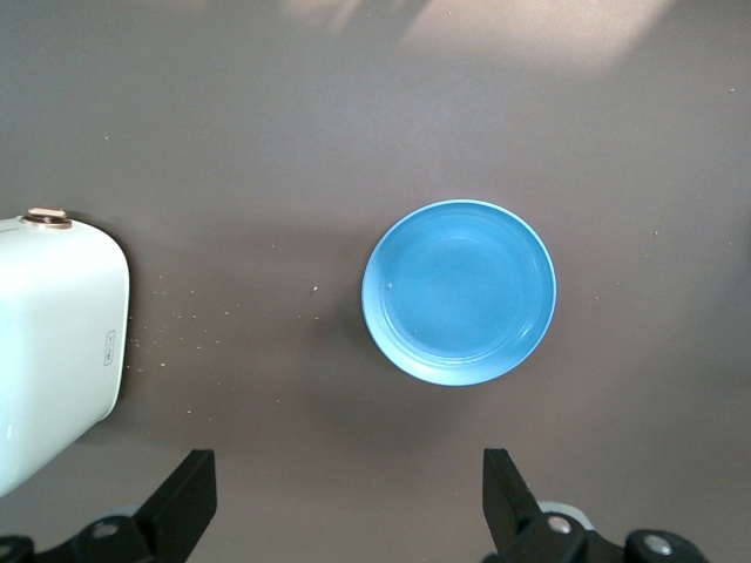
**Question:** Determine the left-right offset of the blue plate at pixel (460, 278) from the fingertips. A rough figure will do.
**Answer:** 95 mm right.

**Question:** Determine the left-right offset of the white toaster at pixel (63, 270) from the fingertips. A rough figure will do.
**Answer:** 259 mm left.

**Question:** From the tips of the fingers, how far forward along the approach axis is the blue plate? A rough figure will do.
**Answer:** 323 mm.

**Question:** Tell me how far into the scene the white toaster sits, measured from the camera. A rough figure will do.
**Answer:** 384 mm.

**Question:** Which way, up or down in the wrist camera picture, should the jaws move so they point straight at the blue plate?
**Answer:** Up.

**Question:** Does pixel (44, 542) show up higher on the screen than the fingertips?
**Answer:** No.

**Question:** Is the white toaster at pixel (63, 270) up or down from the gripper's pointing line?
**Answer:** Up.

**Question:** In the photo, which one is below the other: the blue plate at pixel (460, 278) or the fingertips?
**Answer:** The fingertips.

